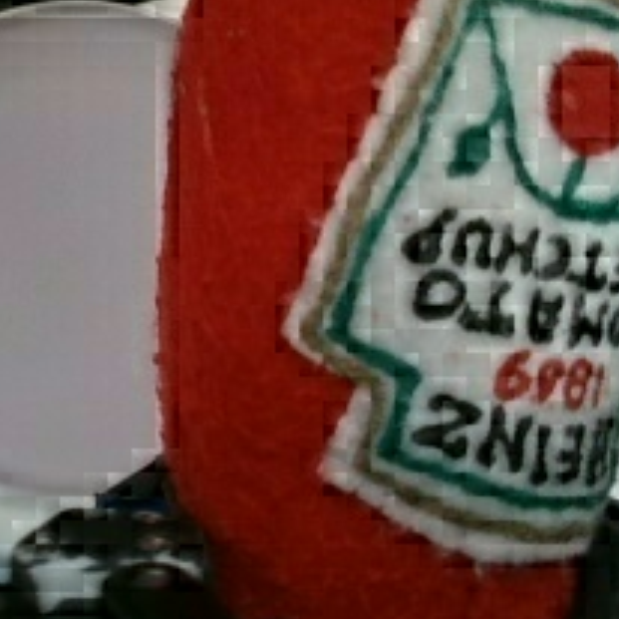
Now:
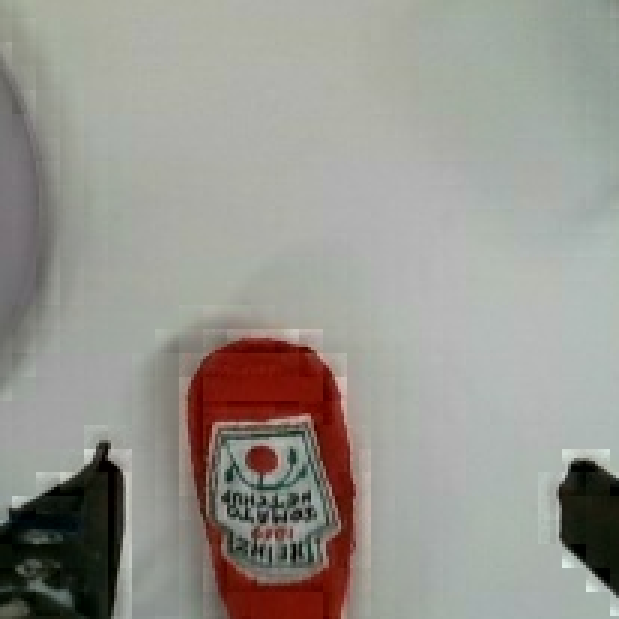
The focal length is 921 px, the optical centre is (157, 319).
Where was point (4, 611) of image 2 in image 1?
on the gripper
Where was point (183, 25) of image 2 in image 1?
out of view
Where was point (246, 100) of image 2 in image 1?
out of view
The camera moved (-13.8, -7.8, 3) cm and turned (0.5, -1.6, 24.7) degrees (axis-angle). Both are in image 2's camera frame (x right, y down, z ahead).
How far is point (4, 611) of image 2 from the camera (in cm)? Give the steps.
Same point in image 1: it moves with the camera, so can't triangulate
Depth by eye ~ 9.8 cm
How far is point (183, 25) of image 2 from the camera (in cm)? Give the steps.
Same point in image 1: out of view, so can't triangulate
Depth by eye ~ 40.9 cm
